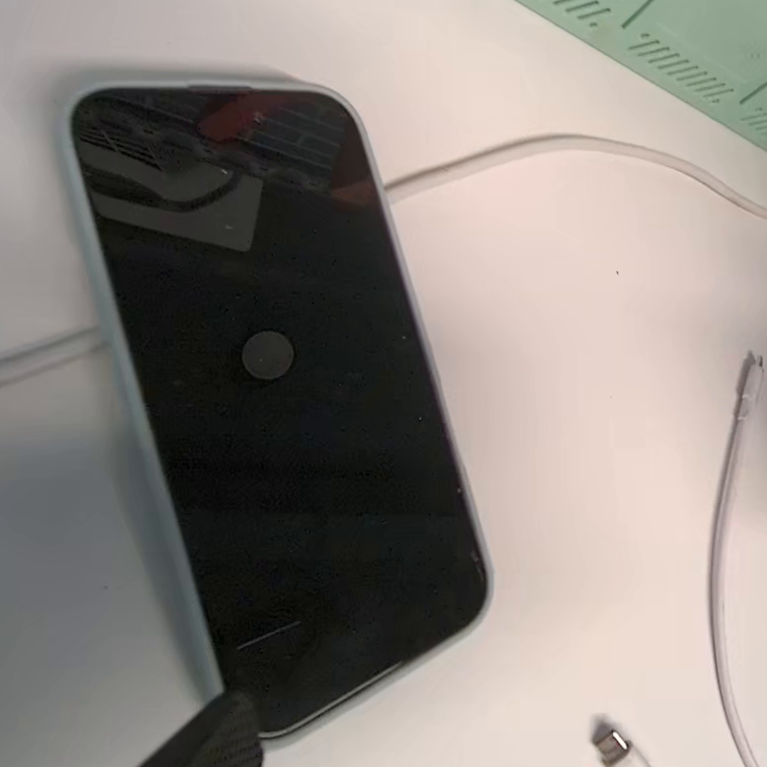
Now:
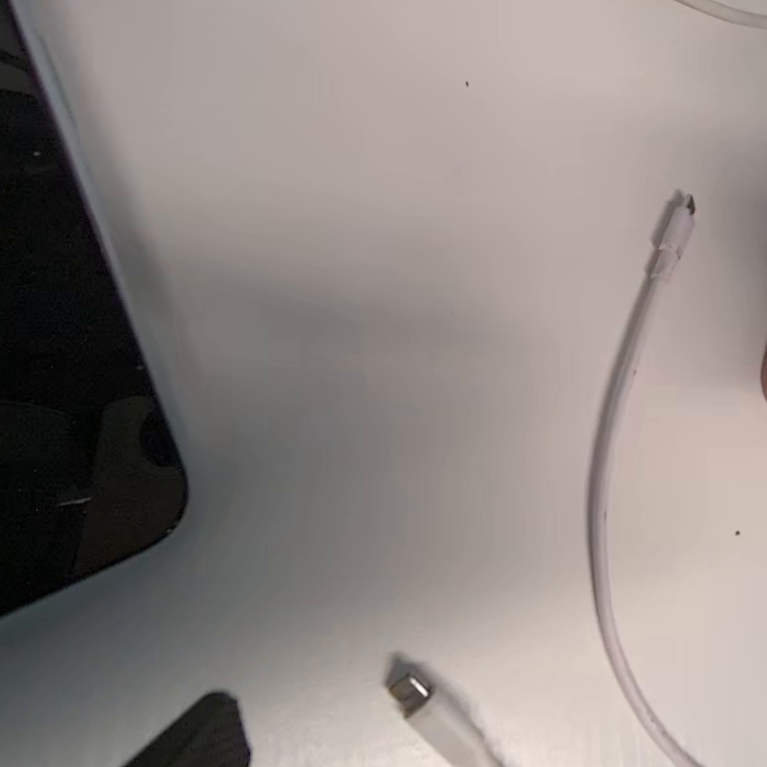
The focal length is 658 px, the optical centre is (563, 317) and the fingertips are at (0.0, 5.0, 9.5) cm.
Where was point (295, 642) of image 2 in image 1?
[540, 709]
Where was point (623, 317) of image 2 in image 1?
[722, 449]
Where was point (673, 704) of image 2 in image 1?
out of view
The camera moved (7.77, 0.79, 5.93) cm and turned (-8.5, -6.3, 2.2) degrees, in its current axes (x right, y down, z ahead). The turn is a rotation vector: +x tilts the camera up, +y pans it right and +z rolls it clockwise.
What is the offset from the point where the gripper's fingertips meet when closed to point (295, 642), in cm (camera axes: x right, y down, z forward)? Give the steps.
Same point in image 1: (540, 709)
Lens distortion: small
Without the rotation = (540, 709) rotated by (8.5, 6.3, -2.2) degrees = (624, 587)
Shift in x = 624 - 295 = 329 px
Pixels from centre = 624 - 563 = 61 px
Depth = (focal length * move right - pixels from centre * move ahead) / shift = (658 * 7.77 - 61 * 5.93) / 329 = (5112.66 - 361.73) / 329 = 4750.93 / 329 = 14.4 cm
Right of the camera ~ -5.8 cm
Down from the camera ~ 6.6 cm
From the fingertips = (right, down, depth) - fingertips = (-5.8, 6.6, 14.4) - (0.0, 5.0, 9.5) = (-5.8, 1.6, 4.9) cm
Would the fingertips close on that exact spot? no
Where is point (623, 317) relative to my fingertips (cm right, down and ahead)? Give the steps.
Same point in image 1: (722, 449)
Lens distortion: small
Without the rotation = (722, 449) rotated by (8.5, 6.3, -2.2) degrees = (801, 345)
Shift in x = 801 - 623 = 178 px
Pixels from centre = 801 - 563 = 238 px
Depth = (focal length * move right - pixels from centre * move ahead) / shift = (658 * 7.77 - 238 * 5.93) / 178 = (5112.66 - 1411.34) / 178 = 3701.32 / 178 = 20.8 cm
Right of the camera = (x - centre x) * depth / focal length = (623 - 563) * 20.8 / 658 = 1.9 cm
Down from the camera = (y - centre y) * depth / focal length = (317 - 317) * 20.8 / 658 = 0.0 cm
From the fingertips = (right, down, depth) - fingertips = (1.9, 0.0, 20.8) - (0.0, 5.0, 9.5) = (1.9, -5.0, 11.3) cm
Would the fingertips close on that exact spot? no
